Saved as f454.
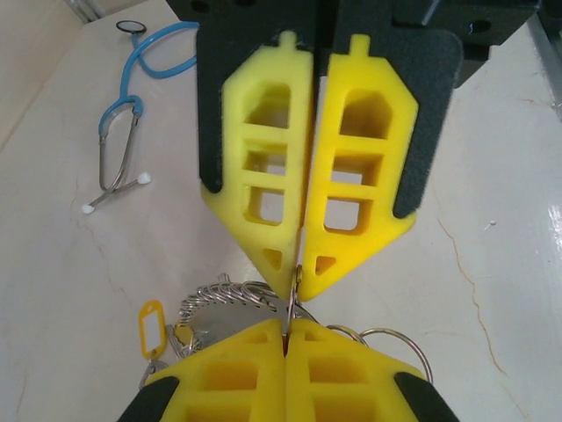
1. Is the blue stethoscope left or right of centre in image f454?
Left.
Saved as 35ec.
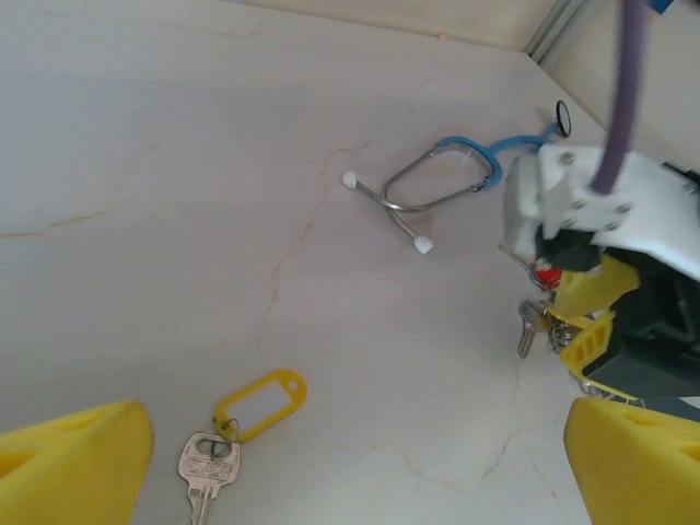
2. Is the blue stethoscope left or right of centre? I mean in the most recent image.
Right.
